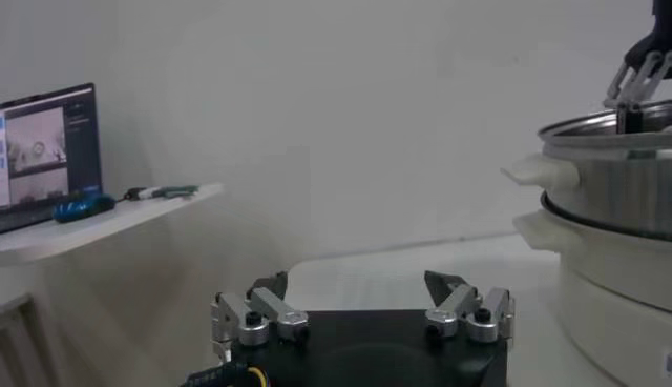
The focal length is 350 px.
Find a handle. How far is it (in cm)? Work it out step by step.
Pixel: (542, 170)
Edges: (512, 166), (578, 178)
Size in pixels = √((578 - 512)² + (178 - 166)²) = 67 px
Real size ≈ 6.1 cm
Distance = focal length × real size / size in pixels = 350 × 6.1 / 67 = 31.9 cm
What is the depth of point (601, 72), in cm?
58.6
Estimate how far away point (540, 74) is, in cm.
60.4
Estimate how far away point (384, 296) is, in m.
0.54
